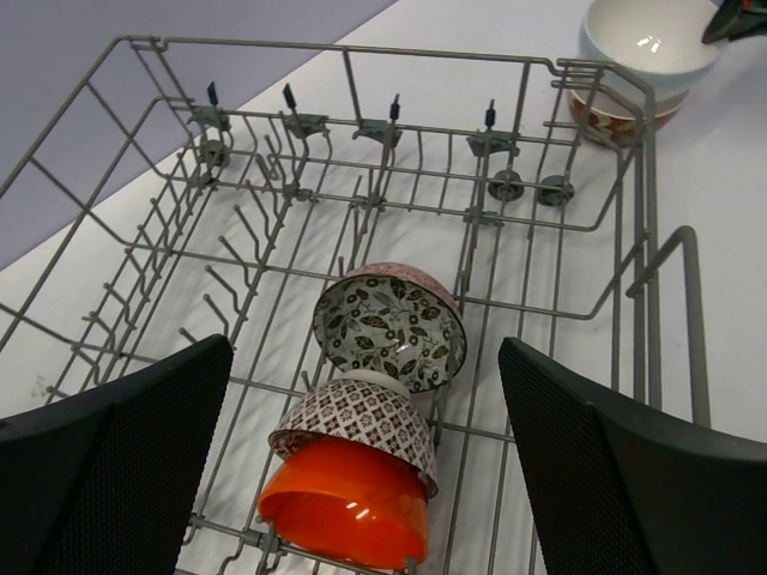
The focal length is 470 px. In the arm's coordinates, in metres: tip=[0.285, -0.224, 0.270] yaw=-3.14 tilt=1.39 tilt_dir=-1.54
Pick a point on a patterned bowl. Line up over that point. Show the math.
Patterned bowl: pixel (390, 320)
Going straight down, the gripper lands at: (404, 442)
Offset right in the picture ≈ -0.018 m
Offset up in the picture ≈ 0.116 m
Picture right, in the arm's axes = (cos(yaw), sin(yaw)) = (cos(-3.14), sin(-3.14)) = (-1.000, -0.002)
Picture up, in the arm's axes = (-sin(yaw), cos(yaw)) = (0.002, -1.000)
Move = offset right * picture right + offset up * picture up = -0.018 * (-1.000, -0.002) + 0.116 * (0.002, -1.000) = (0.018, -0.116) m
Target = tip + move = (0.285, -0.224) + (0.018, -0.116) = (0.303, -0.340) m
Length of the move = sqrt(0.018^2 + (-0.116)^2) = 0.117 m
Already lined up (within 0.02 m)? 0.117 >= 0.02, so no
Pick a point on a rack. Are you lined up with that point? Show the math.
Rack: pixel (272, 200)
Going straight down, the gripper lands at: (404, 442)
Offset right in the picture ≈ -0.146 m
Offset up in the picture ≈ 0.268 m
Picture right, in the arm's axes = (cos(yaw), sin(yaw)) = (cos(-3.14), sin(-3.14)) = (-1.000, -0.002)
Picture up, in the arm's axes = (-sin(yaw), cos(yaw)) = (0.002, -1.000)
Move = offset right * picture right + offset up * picture up = -0.146 * (-1.000, -0.002) + 0.268 * (0.002, -1.000) = (0.147, -0.268) m
Target = tip + move = (0.285, -0.224) + (0.147, -0.268) = (0.432, -0.492) m
Length of the move = sqrt(0.147^2 + (-0.268)^2) = 0.306 m
Lined up (within 0.02 m)? 0.306 >= 0.02, so no
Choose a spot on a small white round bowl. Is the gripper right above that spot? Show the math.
Small white round bowl: pixel (651, 36)
Going straight down, the gripper lands at: (404, 442)
Offset right in the picture ≈ 0.228 m
Offset up in the picture ≈ 0.351 m
Picture right, in the arm's axes = (cos(yaw), sin(yaw)) = (cos(-3.14), sin(-3.14)) = (-1.000, -0.002)
Picture up, in the arm's axes = (-sin(yaw), cos(yaw)) = (0.002, -1.000)
Move = offset right * picture right + offset up * picture up = 0.228 * (-1.000, -0.002) + 0.351 * (0.002, -1.000) = (-0.227, -0.351) m
Target = tip + move = (0.285, -0.224) + (-0.227, -0.351) = (0.058, -0.575) m
Length of the move = sqrt((-0.227)^2 + (-0.351)^2) = 0.418 m
Lined up (within 0.02 m)? 0.418 >= 0.02, so no
